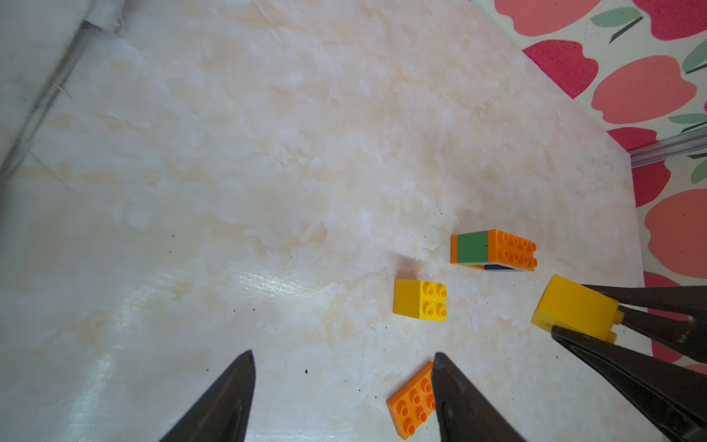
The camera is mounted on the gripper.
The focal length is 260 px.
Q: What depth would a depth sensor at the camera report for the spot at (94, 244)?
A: 6.3 inches
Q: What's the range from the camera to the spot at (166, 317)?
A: 6.8 inches
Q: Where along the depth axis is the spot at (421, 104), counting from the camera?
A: 13.1 inches
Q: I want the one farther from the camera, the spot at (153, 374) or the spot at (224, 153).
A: the spot at (224, 153)
